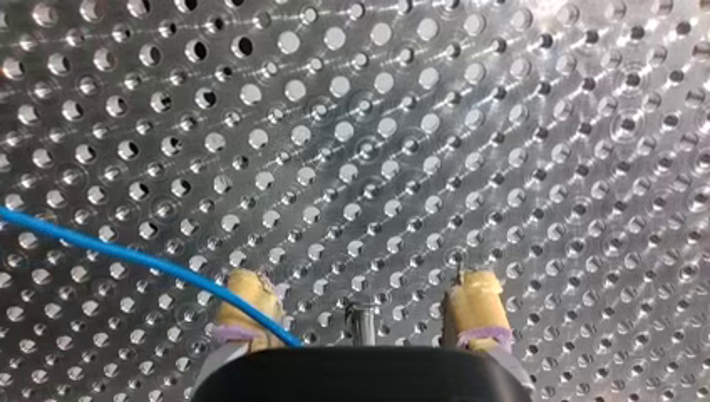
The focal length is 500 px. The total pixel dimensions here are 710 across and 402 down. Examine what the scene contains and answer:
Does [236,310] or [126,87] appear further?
[126,87]

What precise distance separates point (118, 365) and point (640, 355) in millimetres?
285

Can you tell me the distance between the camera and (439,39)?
0.710ft

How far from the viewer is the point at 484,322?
11.1cm

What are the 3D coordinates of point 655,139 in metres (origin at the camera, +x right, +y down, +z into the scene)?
(0.138, -0.035, 0.235)

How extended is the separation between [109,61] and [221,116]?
52 mm

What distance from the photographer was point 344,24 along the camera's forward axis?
213 millimetres

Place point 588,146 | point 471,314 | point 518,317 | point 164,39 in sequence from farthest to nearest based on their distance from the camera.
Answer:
point 518,317 > point 588,146 > point 164,39 > point 471,314

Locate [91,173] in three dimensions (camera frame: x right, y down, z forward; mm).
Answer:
(-123, -19, 235)

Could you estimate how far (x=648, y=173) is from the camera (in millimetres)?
241

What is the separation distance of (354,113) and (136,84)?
0.096 m

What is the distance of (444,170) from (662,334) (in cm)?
15.4

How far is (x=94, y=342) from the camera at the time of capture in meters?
0.269

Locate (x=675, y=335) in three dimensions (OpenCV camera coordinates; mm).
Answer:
(174, 66, 276)

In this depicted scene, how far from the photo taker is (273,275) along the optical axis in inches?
10.10

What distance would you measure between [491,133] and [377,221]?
68 mm

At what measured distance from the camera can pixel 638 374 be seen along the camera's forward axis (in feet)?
0.929

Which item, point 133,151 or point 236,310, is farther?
point 133,151

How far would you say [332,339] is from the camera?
0.886ft

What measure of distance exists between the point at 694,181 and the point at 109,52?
10.77 inches

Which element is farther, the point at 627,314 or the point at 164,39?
the point at 627,314

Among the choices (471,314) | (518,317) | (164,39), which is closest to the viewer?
(471,314)

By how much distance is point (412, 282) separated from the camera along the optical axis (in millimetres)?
259
